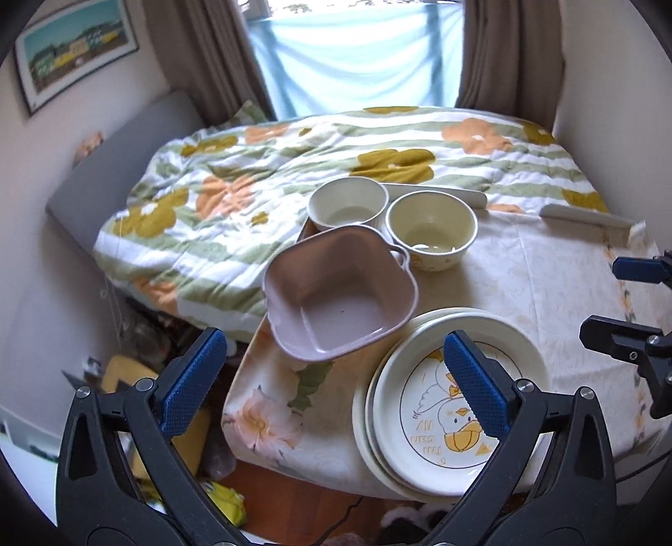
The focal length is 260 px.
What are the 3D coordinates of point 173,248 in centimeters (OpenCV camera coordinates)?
(-49.7, -2.9, 67.3)

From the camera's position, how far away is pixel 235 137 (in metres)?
1.08

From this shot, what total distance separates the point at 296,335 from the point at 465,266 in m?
0.23

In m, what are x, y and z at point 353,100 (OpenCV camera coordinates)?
(0.095, -0.905, 1.284)

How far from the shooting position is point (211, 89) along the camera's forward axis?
1.17m

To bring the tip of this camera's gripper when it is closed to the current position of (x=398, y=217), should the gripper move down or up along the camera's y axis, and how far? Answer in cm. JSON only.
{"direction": "up", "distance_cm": 8.7}

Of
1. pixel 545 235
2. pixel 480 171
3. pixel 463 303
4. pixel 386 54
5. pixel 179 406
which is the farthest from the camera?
pixel 386 54

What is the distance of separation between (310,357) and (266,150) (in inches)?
36.70

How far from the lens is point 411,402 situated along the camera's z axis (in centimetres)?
20.0

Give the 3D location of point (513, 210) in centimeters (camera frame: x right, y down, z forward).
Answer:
(48.6, -13.1, 58.0)

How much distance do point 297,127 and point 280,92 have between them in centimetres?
55.7

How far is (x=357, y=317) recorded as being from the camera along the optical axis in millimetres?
288

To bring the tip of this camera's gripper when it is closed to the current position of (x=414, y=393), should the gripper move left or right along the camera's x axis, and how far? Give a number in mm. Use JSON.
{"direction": "right", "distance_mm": 71}

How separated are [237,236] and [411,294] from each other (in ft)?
1.98

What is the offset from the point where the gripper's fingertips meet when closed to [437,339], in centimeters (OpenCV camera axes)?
(9.6, 4.3, 9.3)

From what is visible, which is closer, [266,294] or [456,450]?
[456,450]

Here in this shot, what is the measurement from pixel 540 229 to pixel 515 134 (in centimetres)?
80.9

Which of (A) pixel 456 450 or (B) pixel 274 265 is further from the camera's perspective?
(B) pixel 274 265

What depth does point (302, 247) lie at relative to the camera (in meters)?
0.29

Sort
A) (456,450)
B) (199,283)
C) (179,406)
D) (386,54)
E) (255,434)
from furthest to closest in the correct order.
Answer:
(386,54) > (199,283) > (255,434) > (456,450) > (179,406)

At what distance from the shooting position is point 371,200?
1.221ft

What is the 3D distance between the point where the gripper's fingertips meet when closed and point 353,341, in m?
0.15

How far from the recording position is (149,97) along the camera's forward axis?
935mm

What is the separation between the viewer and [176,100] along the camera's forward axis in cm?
105.8

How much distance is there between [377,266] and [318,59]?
1388mm

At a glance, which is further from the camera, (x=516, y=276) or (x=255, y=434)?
(x=516, y=276)

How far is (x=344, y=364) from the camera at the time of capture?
10.11 inches
